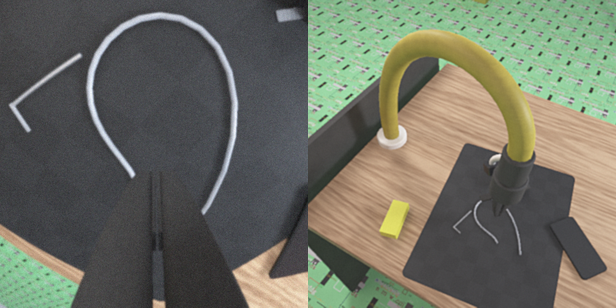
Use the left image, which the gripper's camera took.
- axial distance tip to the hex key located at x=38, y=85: 2 in
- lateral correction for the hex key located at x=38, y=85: left
